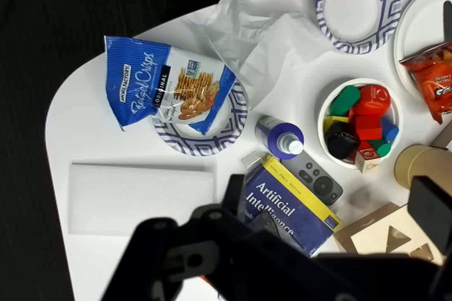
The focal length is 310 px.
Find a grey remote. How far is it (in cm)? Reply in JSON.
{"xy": [301, 165], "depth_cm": 56.8}
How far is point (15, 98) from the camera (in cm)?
111.0
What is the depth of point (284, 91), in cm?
54.7
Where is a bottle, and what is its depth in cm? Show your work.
Position in the image: (278, 134)
Opposite edges: (267, 148), (292, 124)
Span in the image = √((292 − 267)² + (148 − 124)²) = 35 px
True span ≈ 4.8 cm
Depth = focal length × true span ÷ span in the image = 310 × 4.8 ÷ 35 = 42.5 cm
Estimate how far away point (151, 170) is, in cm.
51.3
